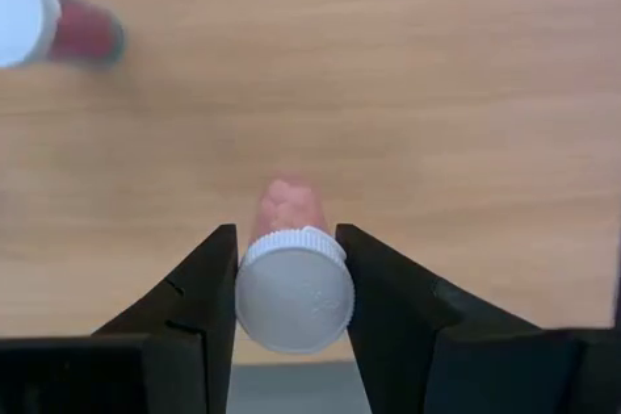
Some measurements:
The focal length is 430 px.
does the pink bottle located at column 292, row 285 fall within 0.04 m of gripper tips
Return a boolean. true
